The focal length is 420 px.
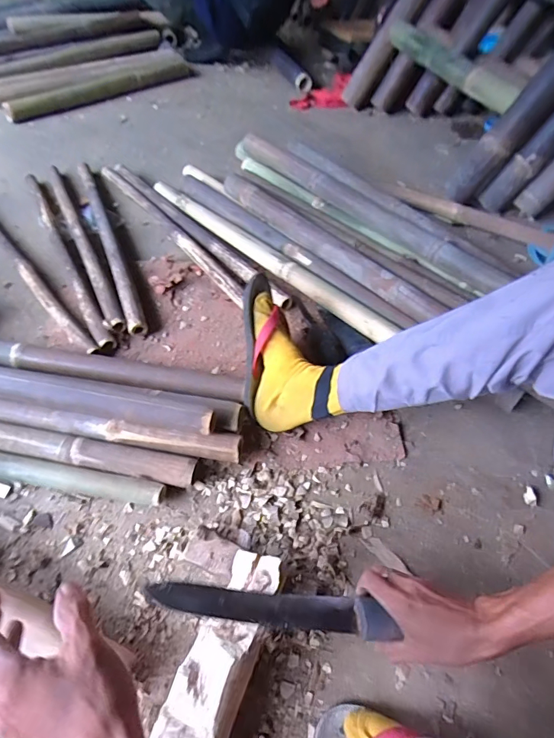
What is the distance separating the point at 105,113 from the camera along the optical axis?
4.262 feet

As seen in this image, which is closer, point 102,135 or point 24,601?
point 24,601

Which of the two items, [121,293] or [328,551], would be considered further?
[121,293]

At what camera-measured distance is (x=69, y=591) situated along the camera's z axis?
0.29 meters

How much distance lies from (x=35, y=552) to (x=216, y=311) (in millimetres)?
465

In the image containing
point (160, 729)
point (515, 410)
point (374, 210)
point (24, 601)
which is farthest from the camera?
point (374, 210)

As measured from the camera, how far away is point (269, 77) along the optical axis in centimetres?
154.8

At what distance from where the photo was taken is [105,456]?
565mm

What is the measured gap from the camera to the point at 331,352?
2.319 feet

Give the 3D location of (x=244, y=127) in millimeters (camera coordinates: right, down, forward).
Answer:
(-101, -758, 1327)

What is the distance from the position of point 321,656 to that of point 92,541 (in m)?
0.31

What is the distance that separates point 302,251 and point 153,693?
2.357ft

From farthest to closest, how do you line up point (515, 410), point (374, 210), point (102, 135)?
point (102, 135) → point (374, 210) → point (515, 410)

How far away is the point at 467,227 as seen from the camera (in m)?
0.95

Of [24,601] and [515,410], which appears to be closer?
[24,601]

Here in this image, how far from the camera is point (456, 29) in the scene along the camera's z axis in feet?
3.09

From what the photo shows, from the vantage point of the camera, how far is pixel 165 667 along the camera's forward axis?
46.2 cm

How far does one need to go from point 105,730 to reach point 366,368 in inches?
16.49

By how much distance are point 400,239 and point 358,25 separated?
130.2cm

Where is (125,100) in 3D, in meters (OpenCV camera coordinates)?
(-0.485, -0.860, 1.353)

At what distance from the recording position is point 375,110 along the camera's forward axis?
1.31 meters

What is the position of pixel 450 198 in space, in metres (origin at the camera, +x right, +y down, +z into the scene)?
(0.394, -0.386, 0.961)

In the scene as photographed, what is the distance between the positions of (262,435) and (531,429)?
1.362ft
